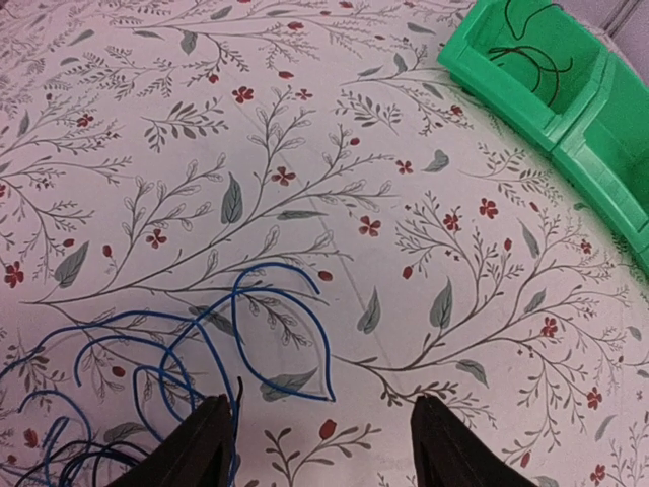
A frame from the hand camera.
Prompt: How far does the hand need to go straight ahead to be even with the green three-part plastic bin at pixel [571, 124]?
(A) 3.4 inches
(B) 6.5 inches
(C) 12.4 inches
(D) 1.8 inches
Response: (B)

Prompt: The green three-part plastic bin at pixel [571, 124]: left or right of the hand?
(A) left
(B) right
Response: (B)

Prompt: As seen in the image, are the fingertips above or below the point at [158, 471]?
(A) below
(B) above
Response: (B)

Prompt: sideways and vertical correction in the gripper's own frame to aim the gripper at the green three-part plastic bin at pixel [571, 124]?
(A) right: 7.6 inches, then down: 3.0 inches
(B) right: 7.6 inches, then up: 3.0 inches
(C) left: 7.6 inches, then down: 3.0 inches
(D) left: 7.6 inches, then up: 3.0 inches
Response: (B)

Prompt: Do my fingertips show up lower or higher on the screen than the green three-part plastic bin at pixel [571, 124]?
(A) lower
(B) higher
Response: (A)

